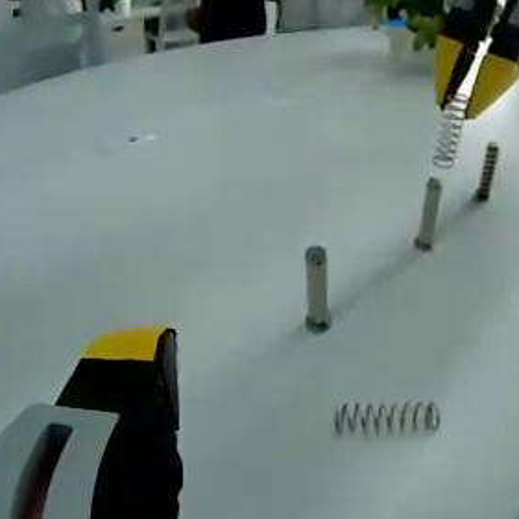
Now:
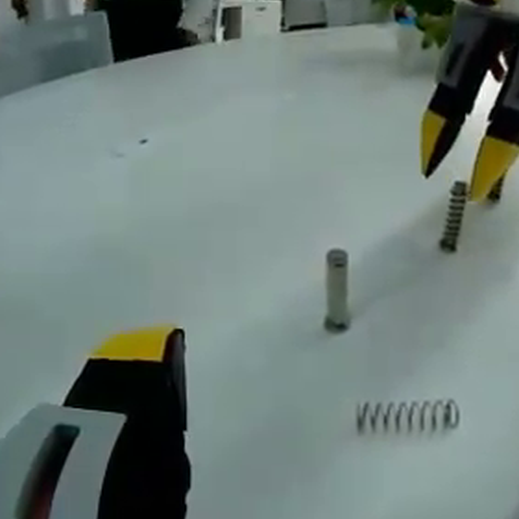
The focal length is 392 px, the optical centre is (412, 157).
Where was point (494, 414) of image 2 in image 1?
[478, 417]
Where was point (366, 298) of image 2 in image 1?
[348, 297]
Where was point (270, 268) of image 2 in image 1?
[256, 268]
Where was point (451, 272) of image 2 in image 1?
[435, 273]
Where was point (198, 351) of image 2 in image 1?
[182, 350]
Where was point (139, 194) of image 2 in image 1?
[128, 194]
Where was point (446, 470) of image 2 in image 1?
[428, 473]
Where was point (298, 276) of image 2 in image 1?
[283, 276]
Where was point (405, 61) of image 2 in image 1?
[398, 60]
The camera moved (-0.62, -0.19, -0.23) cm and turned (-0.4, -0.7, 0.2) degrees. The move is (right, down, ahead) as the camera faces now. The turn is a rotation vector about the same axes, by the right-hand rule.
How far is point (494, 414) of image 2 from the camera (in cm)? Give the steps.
Same point in image 1: (478, 417)
Lens distortion: too large to triangulate
Depth ≈ 17.5 cm
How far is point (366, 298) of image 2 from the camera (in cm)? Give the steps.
Same point in image 1: (348, 297)
Lens distortion: too large to triangulate
Depth ≈ 25.0 cm
